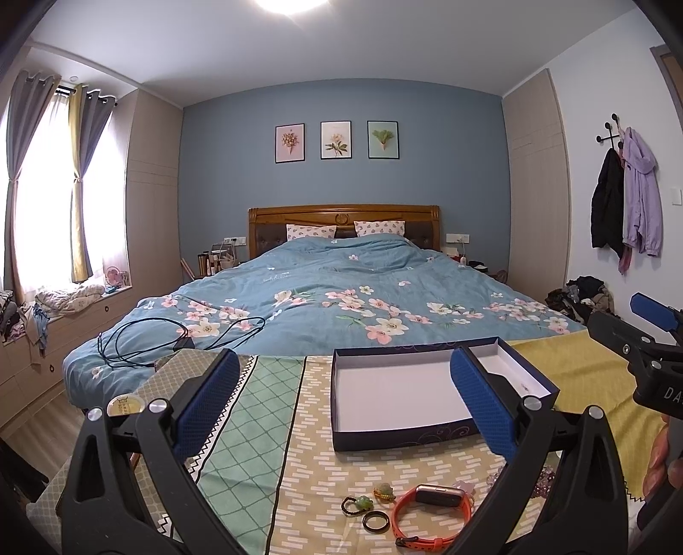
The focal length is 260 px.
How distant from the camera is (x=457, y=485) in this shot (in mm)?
171

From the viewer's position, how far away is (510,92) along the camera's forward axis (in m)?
1.863

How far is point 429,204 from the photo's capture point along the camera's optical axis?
93.06 inches

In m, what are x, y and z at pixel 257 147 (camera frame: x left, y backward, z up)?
(0.870, -2.309, 1.280)

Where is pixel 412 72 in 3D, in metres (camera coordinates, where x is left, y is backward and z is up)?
(-0.658, -1.942, 1.973)

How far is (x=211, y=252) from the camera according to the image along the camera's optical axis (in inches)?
95.55

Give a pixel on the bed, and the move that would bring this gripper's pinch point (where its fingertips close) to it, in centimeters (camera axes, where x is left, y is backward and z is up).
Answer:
[341,290], offset (1.1, -84.8, -2.4)

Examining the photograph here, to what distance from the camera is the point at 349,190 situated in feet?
7.775

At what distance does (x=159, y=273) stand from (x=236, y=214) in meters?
1.017

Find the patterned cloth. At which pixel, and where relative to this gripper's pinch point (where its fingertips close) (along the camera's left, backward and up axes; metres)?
(273, 460), offset (0.073, -0.083, -0.156)

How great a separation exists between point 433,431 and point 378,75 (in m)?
2.833

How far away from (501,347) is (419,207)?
6.924 feet

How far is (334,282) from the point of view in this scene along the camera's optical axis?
1.084 metres

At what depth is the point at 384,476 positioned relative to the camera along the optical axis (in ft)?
0.646

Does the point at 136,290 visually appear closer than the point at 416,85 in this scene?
Yes

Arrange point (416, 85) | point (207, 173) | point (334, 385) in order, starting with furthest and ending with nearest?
point (207, 173), point (416, 85), point (334, 385)

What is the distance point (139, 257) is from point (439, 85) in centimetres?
341.9

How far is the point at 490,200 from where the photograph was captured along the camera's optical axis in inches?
91.22

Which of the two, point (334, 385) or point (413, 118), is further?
point (413, 118)
